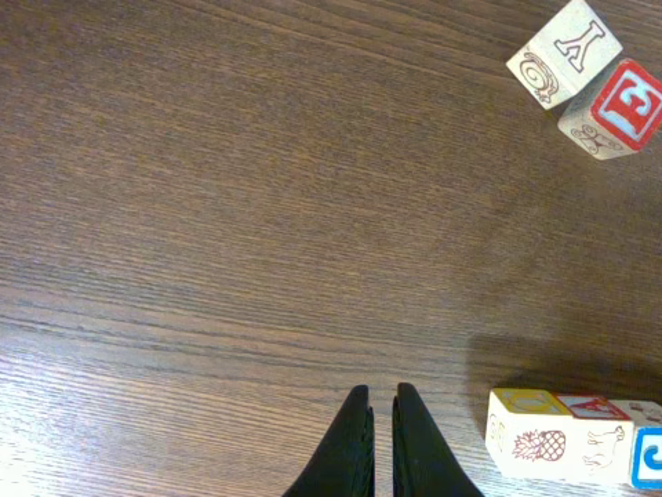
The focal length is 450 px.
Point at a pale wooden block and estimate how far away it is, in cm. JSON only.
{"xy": [568, 53], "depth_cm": 18.8}
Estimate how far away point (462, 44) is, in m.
0.21
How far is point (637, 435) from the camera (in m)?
0.20
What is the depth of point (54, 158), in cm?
20.5
